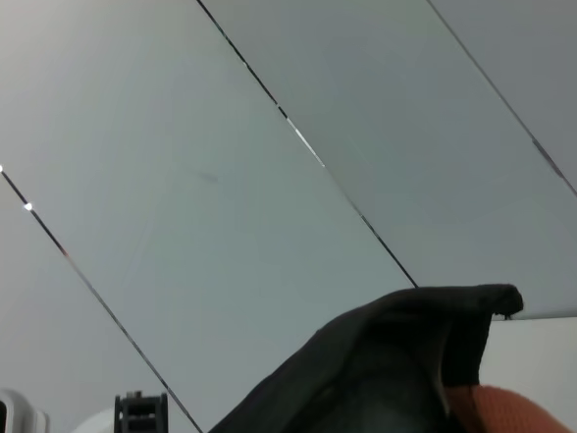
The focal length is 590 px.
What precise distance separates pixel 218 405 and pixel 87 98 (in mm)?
484

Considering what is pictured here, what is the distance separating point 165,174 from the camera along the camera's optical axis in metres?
0.889

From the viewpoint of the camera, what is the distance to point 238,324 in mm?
887

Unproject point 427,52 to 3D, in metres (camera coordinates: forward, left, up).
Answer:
(0.652, -0.152, 0.179)

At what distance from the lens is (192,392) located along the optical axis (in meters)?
0.851

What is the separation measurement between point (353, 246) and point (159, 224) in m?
0.310

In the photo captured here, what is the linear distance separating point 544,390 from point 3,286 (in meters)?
0.670

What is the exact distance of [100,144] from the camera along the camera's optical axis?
2.844 feet

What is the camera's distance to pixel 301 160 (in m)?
0.959

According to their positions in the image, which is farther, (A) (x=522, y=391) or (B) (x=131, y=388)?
(B) (x=131, y=388)

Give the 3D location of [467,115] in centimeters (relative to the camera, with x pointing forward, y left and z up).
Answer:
(65.8, -19.8, 11.2)

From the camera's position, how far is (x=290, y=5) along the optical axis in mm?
790

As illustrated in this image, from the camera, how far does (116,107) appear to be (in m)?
0.883

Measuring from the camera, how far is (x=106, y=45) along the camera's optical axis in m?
0.892

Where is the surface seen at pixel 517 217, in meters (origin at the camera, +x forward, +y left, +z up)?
(0.690, -0.264, -0.001)

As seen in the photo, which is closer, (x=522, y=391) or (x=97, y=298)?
(x=522, y=391)

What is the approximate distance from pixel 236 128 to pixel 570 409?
602 mm

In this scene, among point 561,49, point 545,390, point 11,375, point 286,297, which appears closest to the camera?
point 561,49

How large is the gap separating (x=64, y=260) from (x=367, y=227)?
0.464 meters

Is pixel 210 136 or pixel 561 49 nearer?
pixel 561 49

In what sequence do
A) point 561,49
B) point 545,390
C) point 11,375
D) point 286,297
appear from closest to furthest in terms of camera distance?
point 561,49
point 545,390
point 11,375
point 286,297

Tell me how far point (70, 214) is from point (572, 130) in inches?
25.23

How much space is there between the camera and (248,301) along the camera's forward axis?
0.896 m
